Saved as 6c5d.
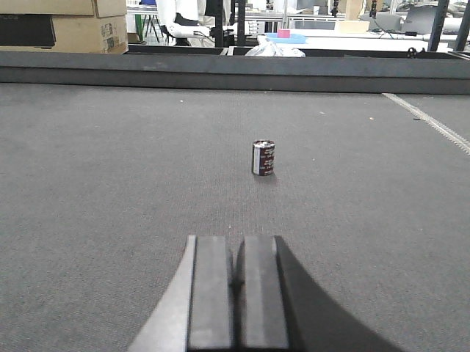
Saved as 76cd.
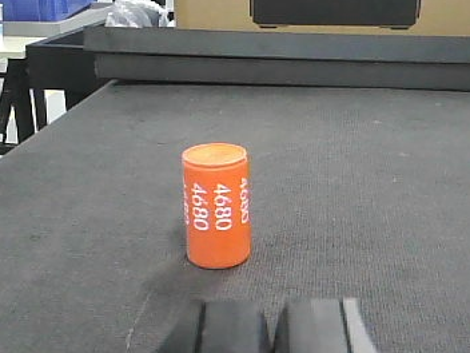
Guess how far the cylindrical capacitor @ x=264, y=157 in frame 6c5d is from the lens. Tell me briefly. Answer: 47.8 centimeters or so.
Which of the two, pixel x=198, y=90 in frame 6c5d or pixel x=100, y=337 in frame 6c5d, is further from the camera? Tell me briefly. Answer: pixel x=198, y=90 in frame 6c5d
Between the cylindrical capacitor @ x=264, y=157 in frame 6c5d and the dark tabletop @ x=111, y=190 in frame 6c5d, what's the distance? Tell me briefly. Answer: Around 19.8 centimeters, point to point.
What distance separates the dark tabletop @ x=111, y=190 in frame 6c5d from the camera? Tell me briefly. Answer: Depth: 44.9 centimeters.
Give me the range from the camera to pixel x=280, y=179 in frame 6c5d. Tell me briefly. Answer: Somewhere near 48.3 centimeters.
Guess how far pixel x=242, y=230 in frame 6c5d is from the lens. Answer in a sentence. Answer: The camera is 37.9 centimeters from pixel x=242, y=230 in frame 6c5d.
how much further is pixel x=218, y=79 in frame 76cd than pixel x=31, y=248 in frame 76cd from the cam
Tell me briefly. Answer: Close to 47.3 centimeters.
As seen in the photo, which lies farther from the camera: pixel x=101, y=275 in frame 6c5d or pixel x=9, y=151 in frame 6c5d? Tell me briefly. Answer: Pixel x=9, y=151 in frame 6c5d, I'd say.
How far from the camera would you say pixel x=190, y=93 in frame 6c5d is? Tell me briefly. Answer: 85.8 centimeters or so.
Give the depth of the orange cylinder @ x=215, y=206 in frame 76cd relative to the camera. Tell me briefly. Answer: Somewhere near 45.2 centimeters.
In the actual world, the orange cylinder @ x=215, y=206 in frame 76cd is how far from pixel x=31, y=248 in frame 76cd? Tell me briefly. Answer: Estimated: 15.5 centimeters.
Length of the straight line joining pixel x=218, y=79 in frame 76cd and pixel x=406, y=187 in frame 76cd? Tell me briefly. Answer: Close to 44.5 centimeters.
